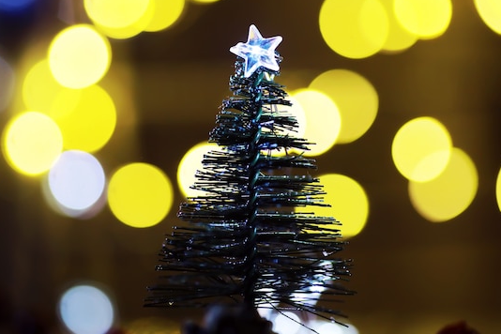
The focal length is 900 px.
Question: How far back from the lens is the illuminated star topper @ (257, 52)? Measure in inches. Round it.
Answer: 13

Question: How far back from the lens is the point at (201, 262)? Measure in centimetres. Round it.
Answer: 32

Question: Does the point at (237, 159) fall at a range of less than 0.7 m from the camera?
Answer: Yes.

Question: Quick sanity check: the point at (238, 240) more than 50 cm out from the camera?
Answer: No.

